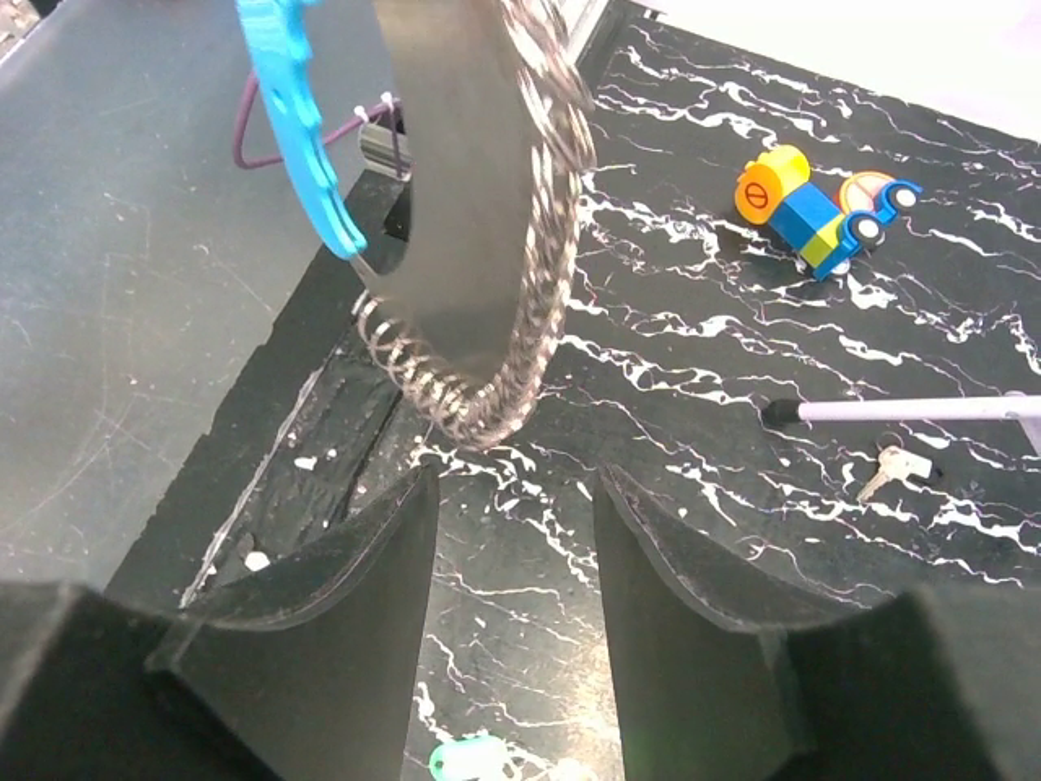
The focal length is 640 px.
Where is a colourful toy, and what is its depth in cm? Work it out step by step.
Position in the image: (775, 196)
Edges: (772, 151), (879, 243)
Apparent size = √((879 − 772)² + (243 − 151)²) = 141 px
Actual size ≈ 11.2 cm
Depth = focal length × actual size / apparent size = 640 × 11.2 / 141 = 50.8 cm
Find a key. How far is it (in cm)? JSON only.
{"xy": [895, 464], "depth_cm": 48.1}
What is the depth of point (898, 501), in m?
0.473
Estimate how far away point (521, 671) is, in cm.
42.3
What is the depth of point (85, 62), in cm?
61.1
